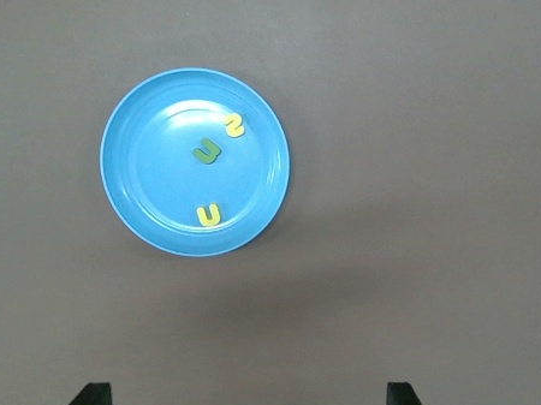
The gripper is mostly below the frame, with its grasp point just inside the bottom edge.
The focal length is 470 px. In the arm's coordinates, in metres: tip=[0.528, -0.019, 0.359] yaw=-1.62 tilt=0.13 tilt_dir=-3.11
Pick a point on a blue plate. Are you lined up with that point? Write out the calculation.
Blue plate: at (195, 156)
Going straight down, the gripper lands at: (266, 204)
Error right in the picture ~ -0.076 m
Error up in the picture ~ 0.051 m
Picture right, in the arm's axes = (cos(yaw), sin(yaw)) = (cos(-1.62), sin(-1.62)) = (-0.049, -0.999)
Picture up, in the arm's axes = (-sin(yaw), cos(yaw)) = (0.999, -0.049)
Move = error right * picture right + error up * picture up = -0.076 * (-0.049, -0.999) + 0.051 * (0.999, -0.049) = (0.055, 0.073) m
Goal = tip + move = (0.528, -0.019) + (0.055, 0.073) = (0.583, 0.054) m
Distance to move = sqrt(0.055**2 + 0.073**2) = 0.091 m
Lined up (within 0.02 m)? 0.091 >= 0.02, so no
